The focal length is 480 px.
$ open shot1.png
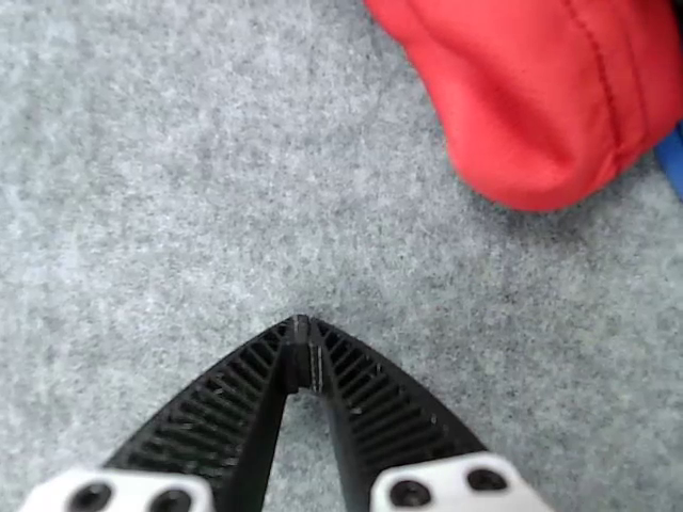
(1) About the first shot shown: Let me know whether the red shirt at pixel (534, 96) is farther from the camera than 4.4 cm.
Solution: Yes
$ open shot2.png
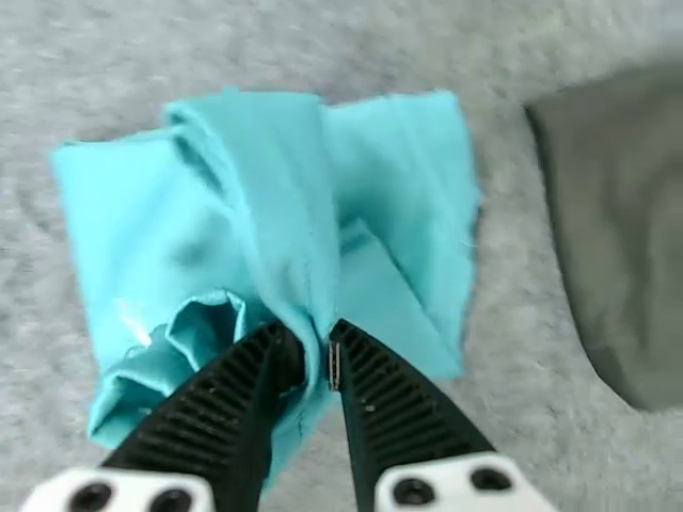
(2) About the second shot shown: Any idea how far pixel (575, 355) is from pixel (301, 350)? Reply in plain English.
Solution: The distance is about 19.1 cm.
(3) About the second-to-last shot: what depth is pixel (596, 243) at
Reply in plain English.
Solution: Roughly 12.3 cm.
